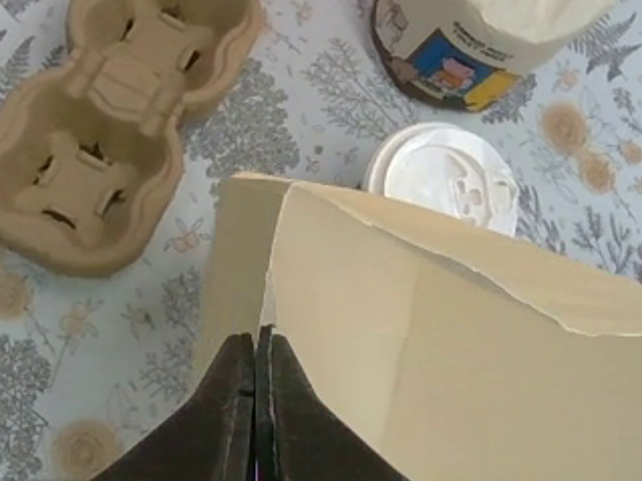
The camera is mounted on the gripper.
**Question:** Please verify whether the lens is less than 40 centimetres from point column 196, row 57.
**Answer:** Nope.

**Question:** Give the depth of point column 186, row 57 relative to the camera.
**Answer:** 49.9 centimetres.

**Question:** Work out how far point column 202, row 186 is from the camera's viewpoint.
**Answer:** 51.2 centimetres.

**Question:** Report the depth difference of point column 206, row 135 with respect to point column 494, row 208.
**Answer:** 8.5 centimetres.

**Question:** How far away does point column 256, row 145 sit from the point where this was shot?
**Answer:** 53.0 centimetres.

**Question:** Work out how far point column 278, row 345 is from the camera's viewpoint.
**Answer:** 13.6 centimetres.

